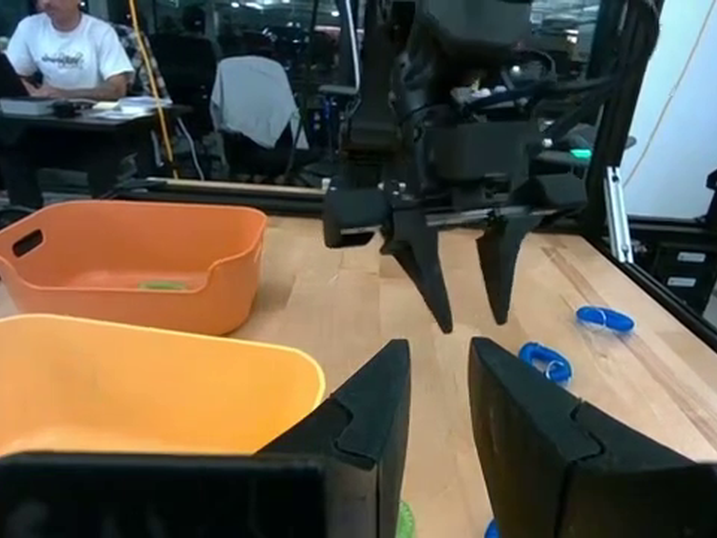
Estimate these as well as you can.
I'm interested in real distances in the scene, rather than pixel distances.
est. distance pixel (260, 144) to pixel (707, 30) = 254 cm.
pixel (596, 130) distance to camera = 72 cm.
estimated 3D distance, pixel (227, 121) to pixel (596, 130) = 217 cm.
estimated depth of pixel (227, 121) = 254 cm.
pixel (111, 168) z-depth = 211 cm.
